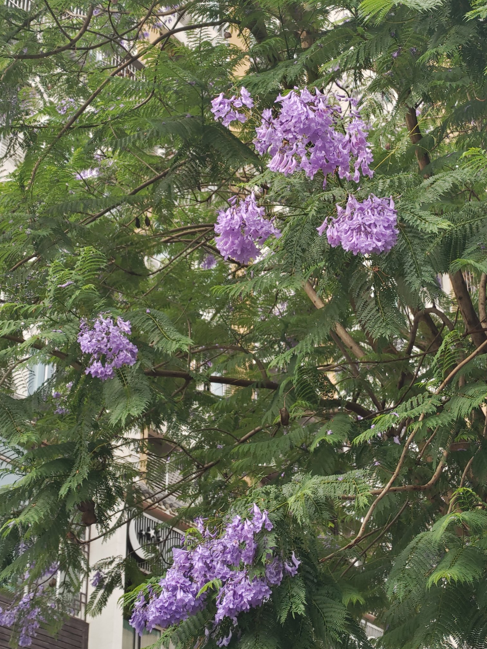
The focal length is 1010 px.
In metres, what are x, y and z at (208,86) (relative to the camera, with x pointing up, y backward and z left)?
(1.43, -6.06, 0.21)

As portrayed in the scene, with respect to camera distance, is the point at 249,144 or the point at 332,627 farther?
the point at 249,144

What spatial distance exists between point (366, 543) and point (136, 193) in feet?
8.83

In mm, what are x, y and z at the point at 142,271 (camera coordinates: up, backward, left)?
(367, -6991, 693)

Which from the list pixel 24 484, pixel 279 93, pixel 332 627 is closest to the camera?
pixel 332 627

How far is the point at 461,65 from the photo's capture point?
5.24 metres

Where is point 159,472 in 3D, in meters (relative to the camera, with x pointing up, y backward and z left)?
(-1.02, -7.07, 0.58)

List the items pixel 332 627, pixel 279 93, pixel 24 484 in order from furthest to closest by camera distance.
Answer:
pixel 279 93 > pixel 24 484 > pixel 332 627

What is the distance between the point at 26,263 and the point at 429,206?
8.40 ft

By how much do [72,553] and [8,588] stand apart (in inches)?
15.5

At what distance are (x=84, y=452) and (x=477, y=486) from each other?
2.04 metres

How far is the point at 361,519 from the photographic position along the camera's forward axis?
6.85 m

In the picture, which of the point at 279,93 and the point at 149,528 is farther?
the point at 149,528

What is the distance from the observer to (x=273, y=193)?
4487 mm

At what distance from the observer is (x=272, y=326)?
7.06 metres

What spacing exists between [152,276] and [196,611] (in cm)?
363

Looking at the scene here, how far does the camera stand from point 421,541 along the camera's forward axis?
4.34 meters

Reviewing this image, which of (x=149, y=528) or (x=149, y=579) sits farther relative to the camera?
(x=149, y=528)

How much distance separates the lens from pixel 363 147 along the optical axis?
4.28 metres

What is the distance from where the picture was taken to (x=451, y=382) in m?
5.10

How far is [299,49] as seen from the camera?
6325mm

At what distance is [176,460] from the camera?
23.6 ft

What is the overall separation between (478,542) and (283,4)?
3255 mm
